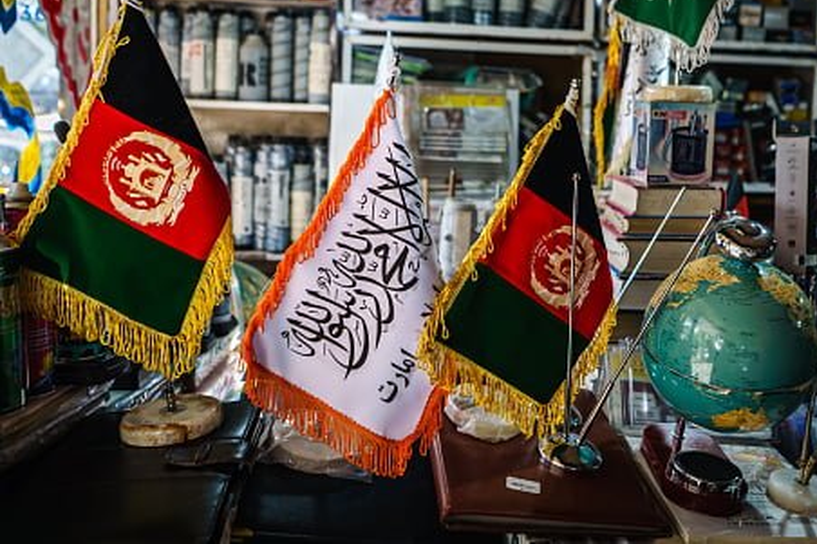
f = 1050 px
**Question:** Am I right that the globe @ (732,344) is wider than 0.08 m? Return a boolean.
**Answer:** True

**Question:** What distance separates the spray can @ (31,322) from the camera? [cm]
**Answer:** Roughly 105 cm

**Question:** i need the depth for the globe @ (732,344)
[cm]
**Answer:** Roughly 100 cm

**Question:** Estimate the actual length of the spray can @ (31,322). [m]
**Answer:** Roughly 0.21 m

